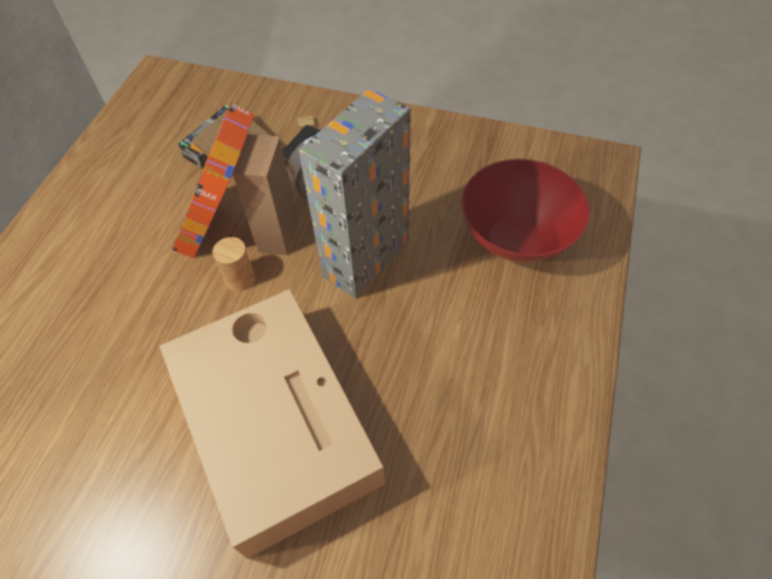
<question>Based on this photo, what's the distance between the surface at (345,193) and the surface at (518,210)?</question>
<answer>0.28 meters</answer>
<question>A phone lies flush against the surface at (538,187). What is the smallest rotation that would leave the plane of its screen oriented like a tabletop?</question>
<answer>59°</answer>
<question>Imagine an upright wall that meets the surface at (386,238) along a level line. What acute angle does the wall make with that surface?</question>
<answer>0°</answer>
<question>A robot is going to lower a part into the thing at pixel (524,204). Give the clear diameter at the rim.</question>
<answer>0.14 meters</answer>
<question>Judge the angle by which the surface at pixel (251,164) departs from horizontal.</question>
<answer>0°</answer>
